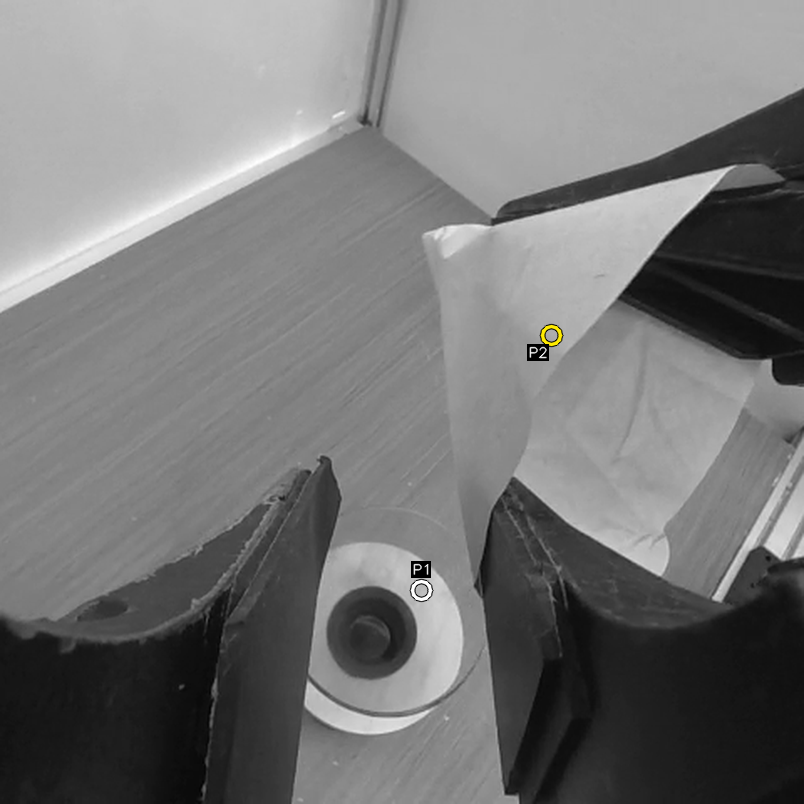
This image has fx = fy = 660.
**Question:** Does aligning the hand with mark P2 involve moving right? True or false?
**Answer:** True.

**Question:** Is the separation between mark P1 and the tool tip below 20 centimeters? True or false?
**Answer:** False.

